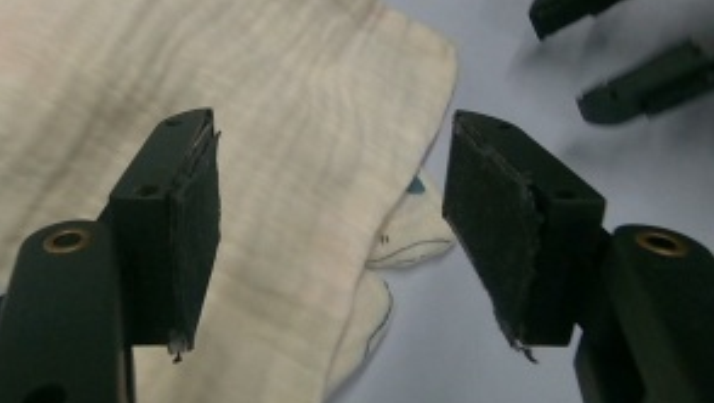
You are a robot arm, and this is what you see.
Find the real distance, not the image one, between point (387, 290) and point (3, 159).
A: 13.0 cm
B: 8.8 cm
C: 19.2 cm
D: 6.0 cm
Answer: A
Find the real distance, not the image one, between point (598, 171) and point (8, 214).
A: 21.9 cm
B: 15.6 cm
Answer: A
Find the real distance, not the image one, between point (496, 345) and point (511, 71).
A: 12.0 cm
B: 3.3 cm
C: 22.7 cm
D: 6.3 cm
Answer: A
How much more distant than point (241, 350) is point (511, 71)?
A: 6.9 cm
B: 3.4 cm
C: 13.9 cm
Answer: A
What's the camera depth reading for point (598, 171)?
A: 95.4 cm
B: 46.6 cm
C: 22.8 cm
Answer: C
In this picture, how far from the camera is point (3, 159)?
A: 9.2 cm
B: 14.4 cm
Answer: B
What's the depth to point (387, 290)?
A: 18.9 cm
B: 50.9 cm
C: 31.0 cm
Answer: A
From this vantage point, how far off is point (8, 214)?
A: 3.2 cm
B: 32.5 cm
C: 6.9 cm
D: 15.0 cm
Answer: D
